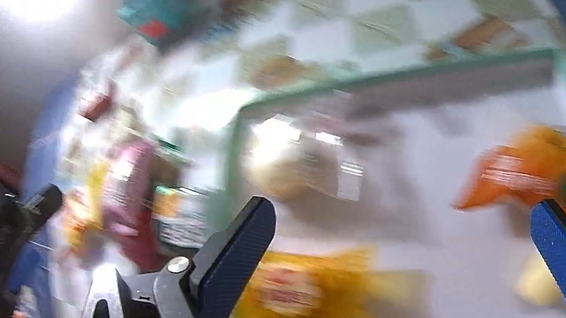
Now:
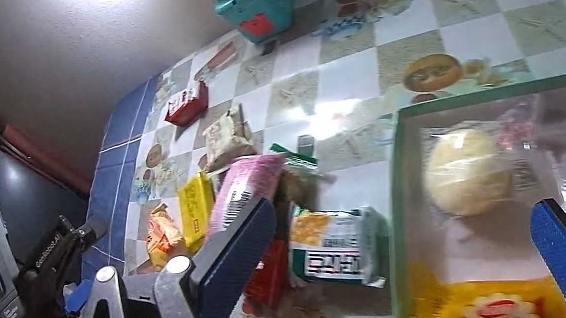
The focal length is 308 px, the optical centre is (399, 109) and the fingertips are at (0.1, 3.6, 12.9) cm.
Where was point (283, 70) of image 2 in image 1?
[169, 70]
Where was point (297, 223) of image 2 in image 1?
[163, 200]
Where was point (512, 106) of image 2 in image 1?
[320, 102]
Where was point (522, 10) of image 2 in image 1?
[367, 14]
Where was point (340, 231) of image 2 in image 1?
[191, 207]
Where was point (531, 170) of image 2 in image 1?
[320, 159]
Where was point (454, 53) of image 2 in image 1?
[295, 54]
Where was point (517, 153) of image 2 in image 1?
[313, 144]
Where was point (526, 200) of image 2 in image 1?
[317, 186]
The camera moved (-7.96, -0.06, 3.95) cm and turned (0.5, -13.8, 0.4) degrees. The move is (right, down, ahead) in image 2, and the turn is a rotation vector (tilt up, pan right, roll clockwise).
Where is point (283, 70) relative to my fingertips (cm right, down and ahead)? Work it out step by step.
Match in image 1: (169, 70)
Lens distortion: too large to triangulate
Depth by eye ~ 33.7 cm
Right of the camera ~ -13.5 cm
Down from the camera ~ -4.5 cm
From the fingertips = (right, down, depth) - fingertips = (-13.5, -4.5, 33.7) - (0.1, 3.6, 12.9) = (-13.6, -8.1, 20.8) cm
Between the fingers? no
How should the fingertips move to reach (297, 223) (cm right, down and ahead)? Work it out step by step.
Match in image 1: (163, 200)
Lens distortion: too large to triangulate
Depth by eye ~ 20.9 cm
Right of the camera ~ -7.6 cm
Down from the camera ~ 8.5 cm
From the fingertips = (right, down, depth) - fingertips = (-7.6, 8.5, 20.9) - (0.1, 3.6, 12.9) = (-7.7, 4.9, 8.0) cm
Between the fingers? no
